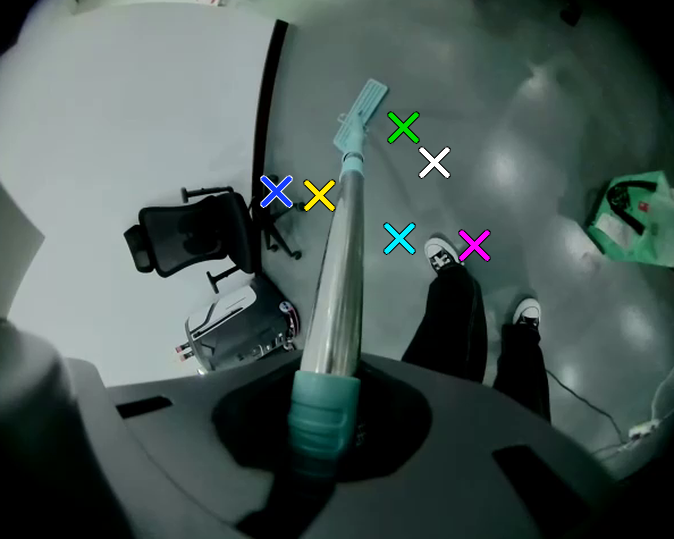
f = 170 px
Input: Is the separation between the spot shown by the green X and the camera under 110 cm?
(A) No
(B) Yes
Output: (B)
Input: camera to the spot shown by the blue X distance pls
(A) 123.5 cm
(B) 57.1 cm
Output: (A)
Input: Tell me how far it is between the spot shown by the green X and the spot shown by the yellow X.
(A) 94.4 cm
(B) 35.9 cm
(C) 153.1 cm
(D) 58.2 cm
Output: (D)
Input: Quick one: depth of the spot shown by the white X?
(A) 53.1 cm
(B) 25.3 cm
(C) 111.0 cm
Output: (A)
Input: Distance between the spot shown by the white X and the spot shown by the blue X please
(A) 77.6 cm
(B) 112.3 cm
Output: (B)
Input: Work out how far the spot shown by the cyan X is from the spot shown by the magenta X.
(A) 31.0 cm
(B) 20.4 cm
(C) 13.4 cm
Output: (A)
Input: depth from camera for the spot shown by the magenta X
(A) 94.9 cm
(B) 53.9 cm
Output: (B)
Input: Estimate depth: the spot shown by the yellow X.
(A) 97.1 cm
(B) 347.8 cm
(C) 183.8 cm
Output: (A)
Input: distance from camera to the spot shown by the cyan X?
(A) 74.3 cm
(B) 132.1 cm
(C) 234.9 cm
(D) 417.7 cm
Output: (A)
